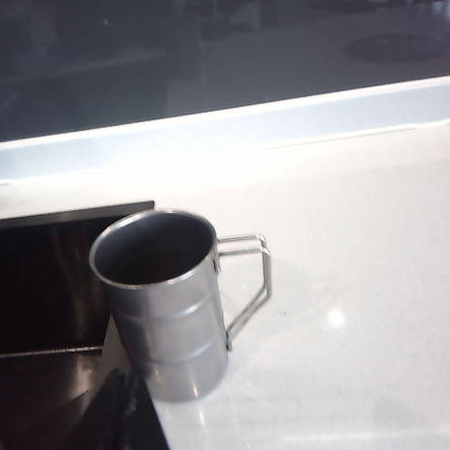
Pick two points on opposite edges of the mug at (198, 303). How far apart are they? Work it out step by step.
True size ≈ 11.5 cm
Opposite edges: (160, 210), (226, 369)
Size in the image = √((226 − 160)² + (369 − 210)²) = 172 px
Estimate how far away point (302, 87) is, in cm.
54.8
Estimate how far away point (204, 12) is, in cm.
50.5
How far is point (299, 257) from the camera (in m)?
0.38
